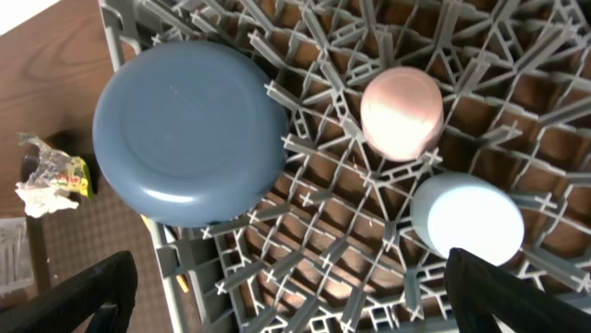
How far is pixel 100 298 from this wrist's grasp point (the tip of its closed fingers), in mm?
52

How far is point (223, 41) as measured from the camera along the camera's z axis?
13.93 inches

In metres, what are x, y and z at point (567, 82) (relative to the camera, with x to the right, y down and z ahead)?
(0.238, -0.071, 0.257)

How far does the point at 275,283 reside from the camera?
330 mm

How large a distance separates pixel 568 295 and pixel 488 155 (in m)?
0.134

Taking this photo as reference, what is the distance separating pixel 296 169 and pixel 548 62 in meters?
0.261

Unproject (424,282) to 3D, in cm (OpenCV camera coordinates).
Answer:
(12.9, 11.5, 29.1)

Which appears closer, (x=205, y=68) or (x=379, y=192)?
(x=205, y=68)

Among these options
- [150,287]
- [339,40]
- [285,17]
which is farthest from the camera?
[285,17]

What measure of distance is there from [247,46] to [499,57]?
0.272 metres

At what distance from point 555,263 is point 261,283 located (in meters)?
0.280

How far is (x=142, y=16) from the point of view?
0.388 m

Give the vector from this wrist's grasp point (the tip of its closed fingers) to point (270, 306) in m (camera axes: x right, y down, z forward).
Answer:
(-0.026, 0.127, 0.248)

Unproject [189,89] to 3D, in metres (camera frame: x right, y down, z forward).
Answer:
(-0.097, -0.071, 0.280)

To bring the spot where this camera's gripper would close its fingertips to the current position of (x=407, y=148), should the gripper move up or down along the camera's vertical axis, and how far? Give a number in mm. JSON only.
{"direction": "up", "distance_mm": 48}

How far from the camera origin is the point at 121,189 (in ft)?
0.897

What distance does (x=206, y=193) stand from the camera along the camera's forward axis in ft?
0.887

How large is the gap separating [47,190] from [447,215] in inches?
21.64

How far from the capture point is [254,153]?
28.0 centimetres

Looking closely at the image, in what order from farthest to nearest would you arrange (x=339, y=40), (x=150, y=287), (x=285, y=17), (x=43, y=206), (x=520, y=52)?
(x=43, y=206)
(x=285, y=17)
(x=339, y=40)
(x=520, y=52)
(x=150, y=287)

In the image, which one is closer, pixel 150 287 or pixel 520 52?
pixel 150 287

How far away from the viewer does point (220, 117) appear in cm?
27.9

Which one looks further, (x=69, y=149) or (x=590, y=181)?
(x=69, y=149)

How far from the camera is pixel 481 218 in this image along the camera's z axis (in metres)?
0.194

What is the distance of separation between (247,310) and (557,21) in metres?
0.433

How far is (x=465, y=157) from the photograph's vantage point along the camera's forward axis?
0.959ft

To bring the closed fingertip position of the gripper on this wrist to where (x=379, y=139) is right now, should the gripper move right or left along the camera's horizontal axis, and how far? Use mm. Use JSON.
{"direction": "right", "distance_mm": 67}
